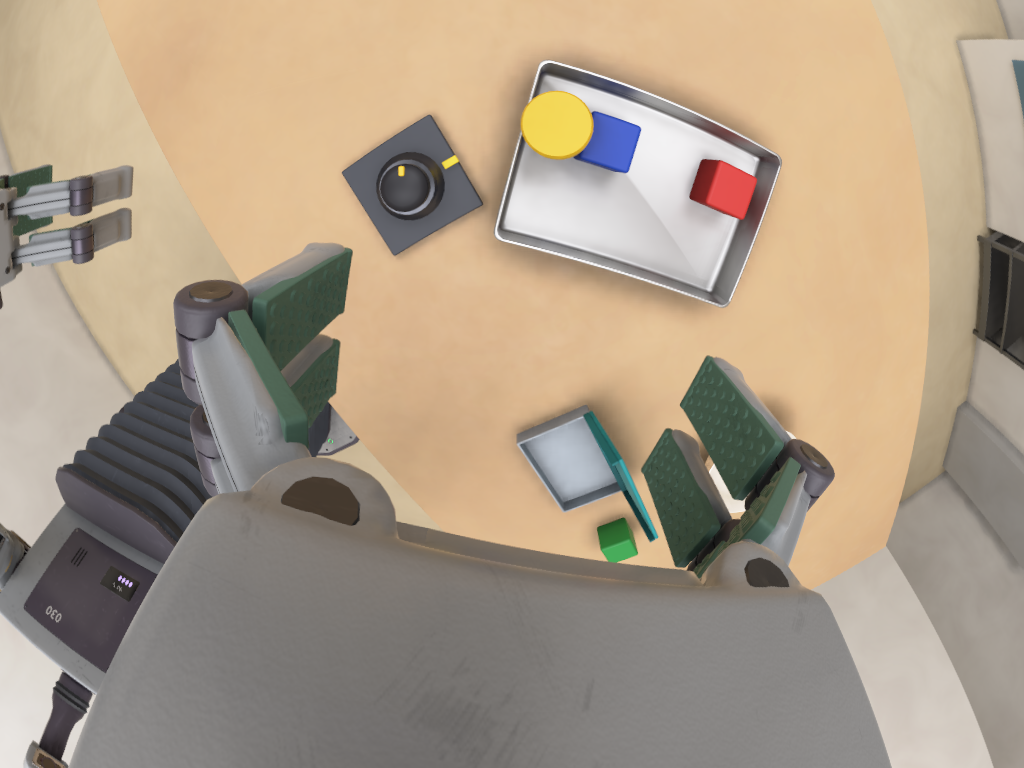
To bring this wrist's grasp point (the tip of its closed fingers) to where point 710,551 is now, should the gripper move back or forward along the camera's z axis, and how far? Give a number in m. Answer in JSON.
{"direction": "back", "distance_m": 0.027}

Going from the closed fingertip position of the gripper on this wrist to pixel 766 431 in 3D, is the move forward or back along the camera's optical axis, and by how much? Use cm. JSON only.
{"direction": "back", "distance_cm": 3.9}

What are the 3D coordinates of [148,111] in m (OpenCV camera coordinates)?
(-0.462, -0.347, 0.304)

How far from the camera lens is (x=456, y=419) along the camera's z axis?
533 millimetres

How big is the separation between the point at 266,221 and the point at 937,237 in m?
2.23

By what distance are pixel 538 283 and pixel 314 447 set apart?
921 millimetres

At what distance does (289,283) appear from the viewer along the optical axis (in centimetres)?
7.9

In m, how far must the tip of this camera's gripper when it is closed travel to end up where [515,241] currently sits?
0.28

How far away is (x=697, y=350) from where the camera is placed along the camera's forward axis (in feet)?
1.58

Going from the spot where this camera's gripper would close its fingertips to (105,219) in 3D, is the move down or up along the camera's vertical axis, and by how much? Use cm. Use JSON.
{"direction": "up", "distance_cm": 10.1}

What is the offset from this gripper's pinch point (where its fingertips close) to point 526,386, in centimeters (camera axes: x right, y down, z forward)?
(1.6, 0.7, 37.9)

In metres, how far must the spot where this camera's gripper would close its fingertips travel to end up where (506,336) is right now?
0.35

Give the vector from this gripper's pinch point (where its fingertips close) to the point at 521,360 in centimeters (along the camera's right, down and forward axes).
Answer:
(1.0, -2.4, 36.1)

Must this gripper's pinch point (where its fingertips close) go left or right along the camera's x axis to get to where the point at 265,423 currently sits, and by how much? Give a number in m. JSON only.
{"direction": "left", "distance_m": 0.033}

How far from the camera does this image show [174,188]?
3.326 feet

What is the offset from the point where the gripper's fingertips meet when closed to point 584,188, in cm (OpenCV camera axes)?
(7.2, -19.3, 25.6)

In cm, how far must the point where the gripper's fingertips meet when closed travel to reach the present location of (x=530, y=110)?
27.0

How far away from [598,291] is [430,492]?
1.231 feet

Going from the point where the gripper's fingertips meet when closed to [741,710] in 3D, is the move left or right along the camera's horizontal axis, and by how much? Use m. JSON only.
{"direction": "right", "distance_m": 0.020}

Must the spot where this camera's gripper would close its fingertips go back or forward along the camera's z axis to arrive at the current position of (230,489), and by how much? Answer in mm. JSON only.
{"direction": "back", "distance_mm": 58}
